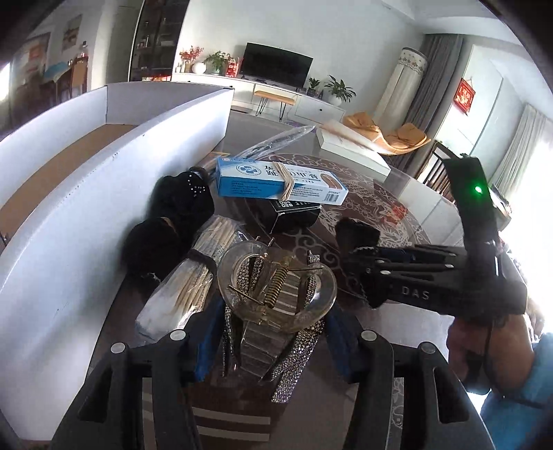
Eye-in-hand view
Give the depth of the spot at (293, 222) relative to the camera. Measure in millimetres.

230mm

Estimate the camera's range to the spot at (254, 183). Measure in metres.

0.19m

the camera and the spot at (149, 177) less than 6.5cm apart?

no

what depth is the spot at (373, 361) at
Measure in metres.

0.06m

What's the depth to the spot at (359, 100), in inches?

94in

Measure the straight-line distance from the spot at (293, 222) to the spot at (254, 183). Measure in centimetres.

6cm

